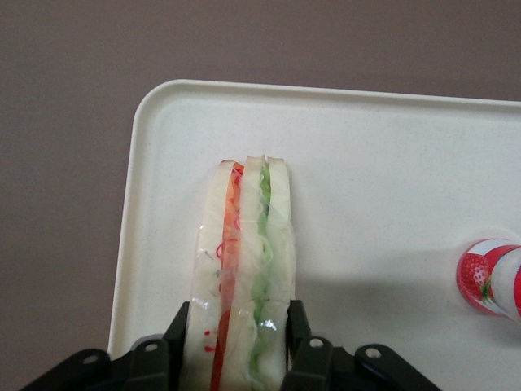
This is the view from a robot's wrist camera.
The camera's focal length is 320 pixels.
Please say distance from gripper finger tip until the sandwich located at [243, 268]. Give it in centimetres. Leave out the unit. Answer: 3.8
